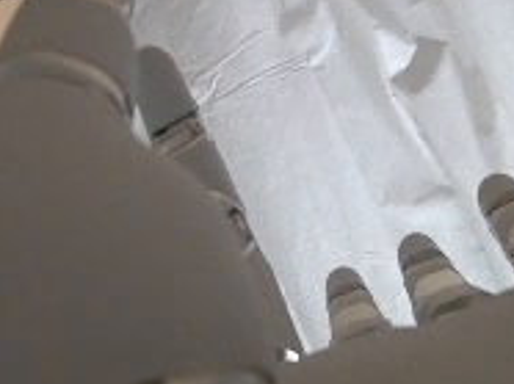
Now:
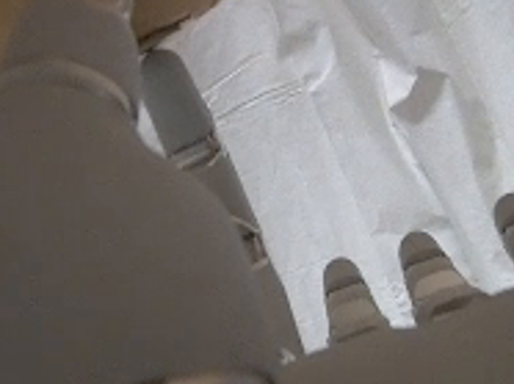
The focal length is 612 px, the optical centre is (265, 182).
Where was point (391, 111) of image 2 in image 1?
[391, 82]
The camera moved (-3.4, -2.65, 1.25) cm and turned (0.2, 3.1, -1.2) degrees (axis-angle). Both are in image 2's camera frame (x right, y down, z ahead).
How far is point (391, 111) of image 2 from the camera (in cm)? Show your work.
Match in image 1: (391, 82)
Lens distortion: small, but non-square pixels can throw off triangulation
Estimated depth ~ 71.3 cm
